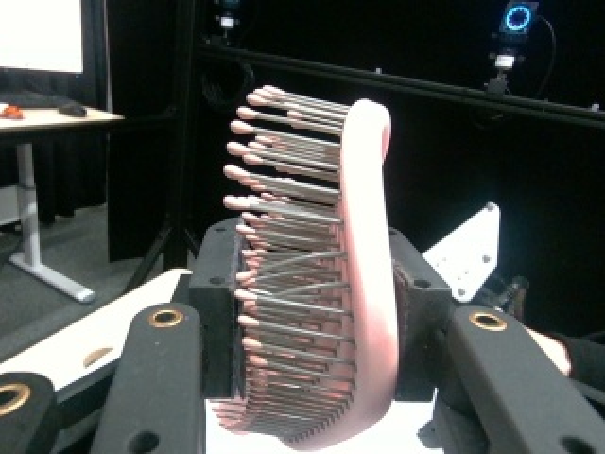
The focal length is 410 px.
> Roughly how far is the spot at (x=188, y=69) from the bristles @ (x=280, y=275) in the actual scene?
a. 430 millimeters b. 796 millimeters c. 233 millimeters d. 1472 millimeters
d.
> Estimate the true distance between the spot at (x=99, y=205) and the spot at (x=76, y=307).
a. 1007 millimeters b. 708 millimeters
a.
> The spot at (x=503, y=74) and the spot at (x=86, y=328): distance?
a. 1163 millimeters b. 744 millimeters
a.
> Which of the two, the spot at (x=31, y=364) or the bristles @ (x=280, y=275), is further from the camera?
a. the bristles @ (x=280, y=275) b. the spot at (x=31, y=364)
b.
